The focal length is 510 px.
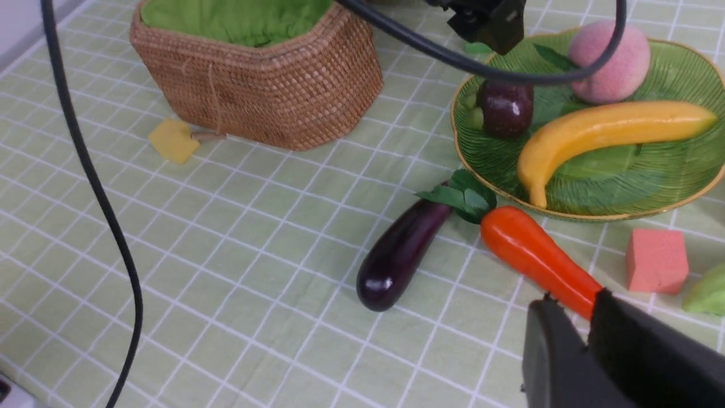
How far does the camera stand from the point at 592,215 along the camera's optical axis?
44.7 cm

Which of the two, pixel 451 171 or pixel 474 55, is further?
pixel 474 55

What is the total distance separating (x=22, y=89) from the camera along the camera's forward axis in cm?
81.4

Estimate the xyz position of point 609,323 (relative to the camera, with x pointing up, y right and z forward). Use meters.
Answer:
(-0.021, 0.045, 0.098)

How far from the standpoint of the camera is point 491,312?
424 mm

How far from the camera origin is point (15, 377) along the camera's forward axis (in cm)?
48.7

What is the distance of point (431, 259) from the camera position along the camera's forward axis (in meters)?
0.467

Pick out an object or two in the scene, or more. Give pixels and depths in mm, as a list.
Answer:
- carrot (532, 255): 415 mm

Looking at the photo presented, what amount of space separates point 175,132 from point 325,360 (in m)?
0.358

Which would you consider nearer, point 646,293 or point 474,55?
point 646,293

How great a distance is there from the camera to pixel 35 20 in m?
0.917

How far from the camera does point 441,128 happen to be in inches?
22.20

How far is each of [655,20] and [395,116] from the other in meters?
0.320

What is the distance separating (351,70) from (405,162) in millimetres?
113

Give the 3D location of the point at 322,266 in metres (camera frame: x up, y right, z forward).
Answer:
(-0.051, -0.049, 0.487)

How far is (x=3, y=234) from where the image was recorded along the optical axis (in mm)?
615

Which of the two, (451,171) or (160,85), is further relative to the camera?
(160,85)

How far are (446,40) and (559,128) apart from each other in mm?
262
